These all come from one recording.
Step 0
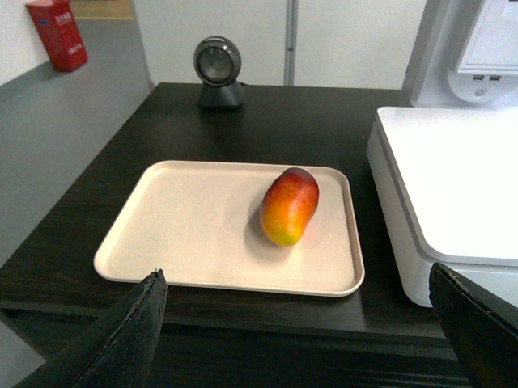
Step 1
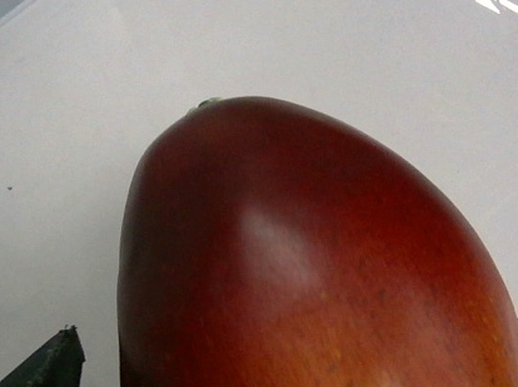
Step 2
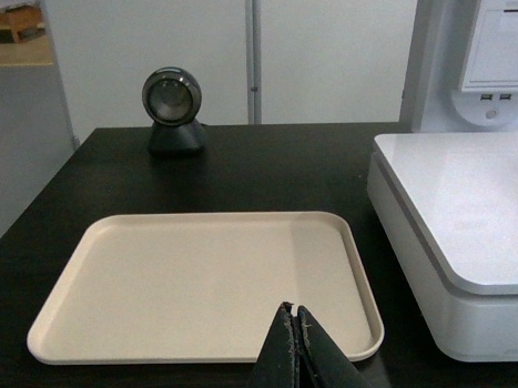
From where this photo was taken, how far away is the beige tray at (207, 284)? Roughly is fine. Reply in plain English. 447 mm or so.
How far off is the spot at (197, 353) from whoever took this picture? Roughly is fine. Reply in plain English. Its depth is about 369 mm.
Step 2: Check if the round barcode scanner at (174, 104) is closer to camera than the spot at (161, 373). No.
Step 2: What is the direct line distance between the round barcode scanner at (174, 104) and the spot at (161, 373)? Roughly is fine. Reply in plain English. Around 454 mm.
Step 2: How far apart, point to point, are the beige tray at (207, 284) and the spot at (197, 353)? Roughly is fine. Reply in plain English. Somewhere around 90 mm.
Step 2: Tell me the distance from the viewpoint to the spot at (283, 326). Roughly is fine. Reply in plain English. Around 89 mm.
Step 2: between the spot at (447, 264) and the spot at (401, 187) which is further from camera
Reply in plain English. That's the spot at (401, 187).
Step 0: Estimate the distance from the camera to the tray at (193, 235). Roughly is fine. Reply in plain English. It's 410 mm away.
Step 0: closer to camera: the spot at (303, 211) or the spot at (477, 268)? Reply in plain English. That would be the spot at (477, 268).
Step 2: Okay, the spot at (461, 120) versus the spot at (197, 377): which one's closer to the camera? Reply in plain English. The spot at (197, 377) sits closer.
